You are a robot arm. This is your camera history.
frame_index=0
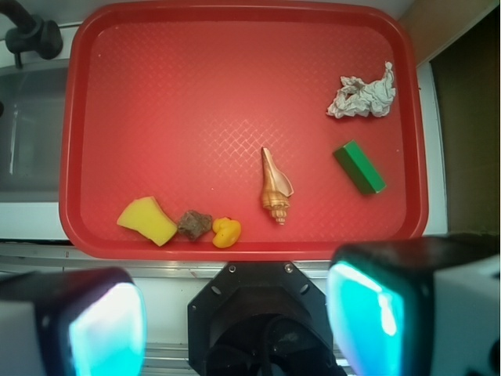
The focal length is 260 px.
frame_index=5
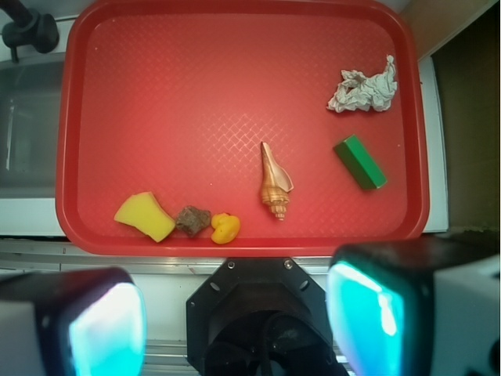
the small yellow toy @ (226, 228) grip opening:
0.03 meters
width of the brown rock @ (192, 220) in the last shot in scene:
0.03 meters
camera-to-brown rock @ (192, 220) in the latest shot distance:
0.27 meters
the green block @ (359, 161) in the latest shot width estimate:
0.03 meters
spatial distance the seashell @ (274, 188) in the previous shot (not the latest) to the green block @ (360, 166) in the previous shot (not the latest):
0.09 meters
